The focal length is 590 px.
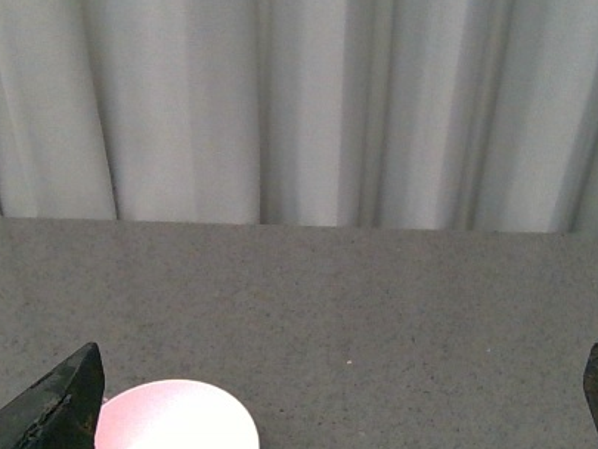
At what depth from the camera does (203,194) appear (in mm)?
695

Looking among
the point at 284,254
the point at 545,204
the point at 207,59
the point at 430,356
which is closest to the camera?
the point at 430,356

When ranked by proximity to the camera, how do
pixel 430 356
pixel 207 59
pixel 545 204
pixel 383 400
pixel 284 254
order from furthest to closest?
pixel 545 204 → pixel 284 254 → pixel 207 59 → pixel 430 356 → pixel 383 400

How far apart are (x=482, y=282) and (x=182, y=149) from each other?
358mm

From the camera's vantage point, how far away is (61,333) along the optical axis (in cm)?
53.6

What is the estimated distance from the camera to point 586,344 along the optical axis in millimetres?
539

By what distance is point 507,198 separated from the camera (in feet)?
2.395

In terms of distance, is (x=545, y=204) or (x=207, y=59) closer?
(x=207, y=59)

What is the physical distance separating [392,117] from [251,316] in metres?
0.293

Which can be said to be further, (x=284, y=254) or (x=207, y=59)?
(x=284, y=254)

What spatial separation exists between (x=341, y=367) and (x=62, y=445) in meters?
0.440

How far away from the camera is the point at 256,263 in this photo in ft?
2.106

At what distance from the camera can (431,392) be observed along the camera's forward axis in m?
0.485

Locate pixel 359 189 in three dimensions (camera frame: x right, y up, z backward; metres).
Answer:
(0.074, 0.043, -0.725)

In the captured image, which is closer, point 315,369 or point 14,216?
point 315,369

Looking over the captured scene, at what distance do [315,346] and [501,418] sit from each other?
165 millimetres

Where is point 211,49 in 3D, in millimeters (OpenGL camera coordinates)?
(-90, 180, -602)

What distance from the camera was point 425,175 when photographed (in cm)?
70.0

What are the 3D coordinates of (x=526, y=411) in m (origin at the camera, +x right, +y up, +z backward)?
(0.180, -0.148, -0.469)

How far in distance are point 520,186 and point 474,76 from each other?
15.7 centimetres

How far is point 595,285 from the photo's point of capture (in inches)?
24.43

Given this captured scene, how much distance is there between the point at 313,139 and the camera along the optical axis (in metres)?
0.672

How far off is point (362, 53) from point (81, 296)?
0.385m
